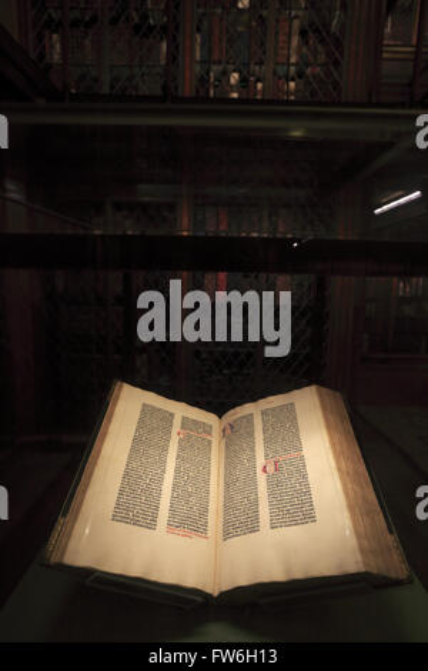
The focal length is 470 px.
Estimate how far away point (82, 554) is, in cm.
71.3
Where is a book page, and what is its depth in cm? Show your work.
Location: (151, 494)
Endpoints: (140, 577), (166, 399)
Size in pixels = √((166 − 140)² + (577 − 399)²) = 180 px
Real size ≈ 33.2 cm
Distance = focal length × real size / size in pixels = 470 × 33.2 / 180 = 86.7 cm
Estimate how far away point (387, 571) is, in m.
0.689
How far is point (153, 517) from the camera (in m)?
0.825
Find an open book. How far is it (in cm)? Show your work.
Location: (227, 500)
Endpoints: (73, 494), (378, 506)
Size in pixels = √((378 − 73)² + (506 − 494)²) = 305 px
Real size ≈ 54.9 cm
Distance = focal length × real size / size in pixels = 470 × 54.9 / 305 = 84.6 cm
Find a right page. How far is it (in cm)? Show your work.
Location: (281, 496)
Endpoints: (274, 397), (287, 580)
Size in pixels = √((287 − 274)² + (580 − 397)²) = 183 px
Real size ≈ 33.3 cm
Distance = focal length × real size / size in pixels = 470 × 33.3 / 183 = 85.5 cm
